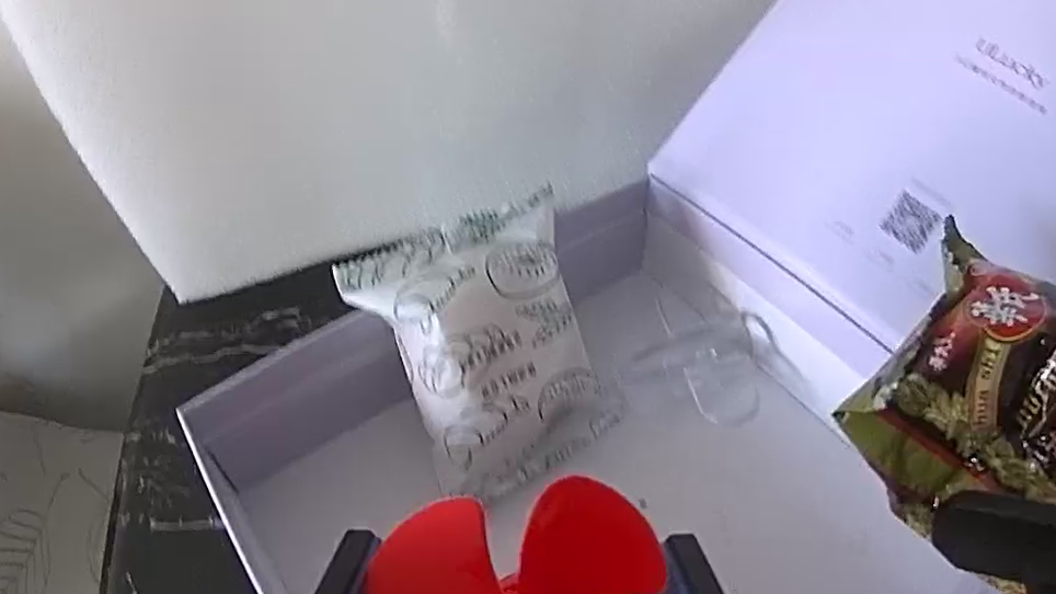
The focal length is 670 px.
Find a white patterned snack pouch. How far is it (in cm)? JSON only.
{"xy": [473, 300], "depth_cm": 22.0}
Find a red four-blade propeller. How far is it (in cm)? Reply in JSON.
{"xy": [588, 548], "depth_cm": 9.9}
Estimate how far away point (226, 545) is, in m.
0.241
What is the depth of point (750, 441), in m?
0.264
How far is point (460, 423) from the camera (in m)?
0.226
